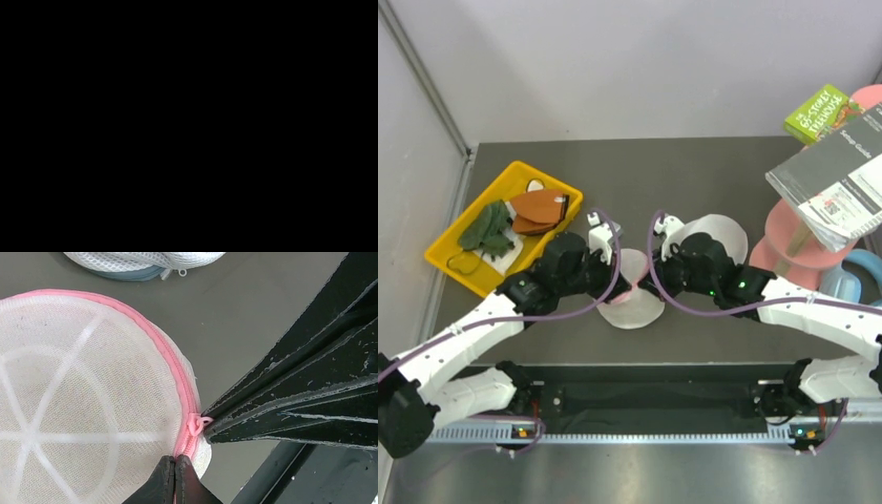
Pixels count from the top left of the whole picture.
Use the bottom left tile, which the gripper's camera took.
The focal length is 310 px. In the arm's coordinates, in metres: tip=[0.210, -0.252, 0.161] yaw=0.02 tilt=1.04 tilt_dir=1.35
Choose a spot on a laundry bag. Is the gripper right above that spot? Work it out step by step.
Laundry bag: pixel (50, 416)
Where the gripper would land: (118, 463)
Offset right in the image ~ -0.057 m
Offset up in the image ~ 0.023 m
Image right, in the arm's axes = (cos(yaw), sin(yaw)) = (cos(0.02), sin(0.02)) = (1.000, 0.020)
Image up, in the arm's axes = (-sin(yaw), cos(yaw)) = (-0.020, 1.000)
Move = offset right * image right + offset up * image up = -0.057 * (1.000, 0.020) + 0.023 * (-0.020, 1.000) = (-0.057, 0.022) m
Target = tip + move = (0.210, -0.252) + (-0.057, 0.022) = (0.153, -0.230) m
Length of the move = sqrt((-0.057)**2 + 0.022**2) = 0.061 m
Lined up (within 0.02 m)? 0.061 >= 0.02, so no
